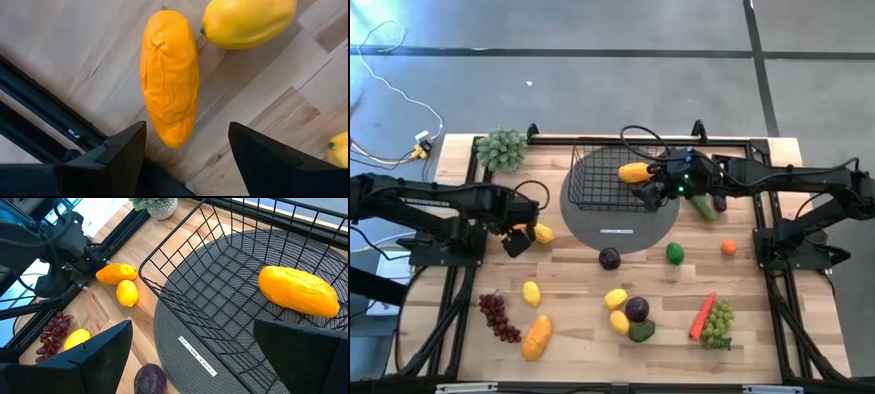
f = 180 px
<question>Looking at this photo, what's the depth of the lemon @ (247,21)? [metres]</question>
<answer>0.116 m</answer>
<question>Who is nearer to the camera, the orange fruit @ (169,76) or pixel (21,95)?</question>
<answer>The orange fruit @ (169,76)</answer>
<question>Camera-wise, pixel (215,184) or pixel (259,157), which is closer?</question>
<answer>Pixel (259,157)</answer>
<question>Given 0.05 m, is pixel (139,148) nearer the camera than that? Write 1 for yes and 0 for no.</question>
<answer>0</answer>
